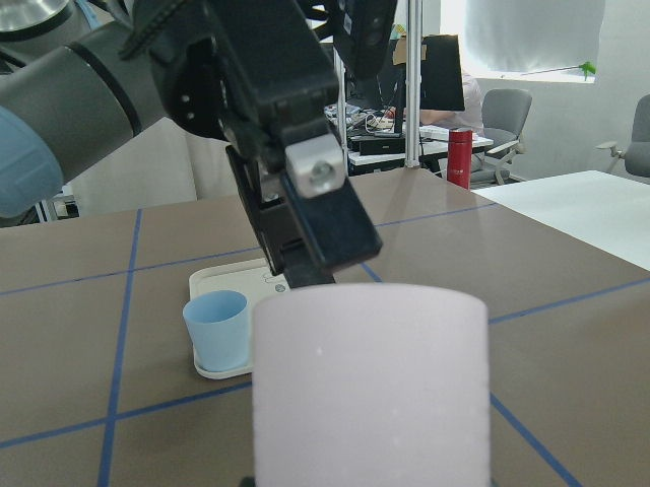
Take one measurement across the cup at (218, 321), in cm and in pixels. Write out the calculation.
Actual size ≈ 9.7 cm
Edges: (209, 292), (234, 367)
Size in pixels = √((234 - 209)² + (367 - 292)²) = 79 px
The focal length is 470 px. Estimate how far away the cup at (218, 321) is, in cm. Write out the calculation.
Depth = focal length · actual size / size in pixels = 470 · 9.7 / 79 = 57.7 cm
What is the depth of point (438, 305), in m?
0.11
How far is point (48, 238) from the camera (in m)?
1.06
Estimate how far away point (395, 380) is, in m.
0.11
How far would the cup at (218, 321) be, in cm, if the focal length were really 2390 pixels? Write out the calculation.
Depth = focal length · actual size / size in pixels = 2390 · 9.7 / 79 = 293.5 cm
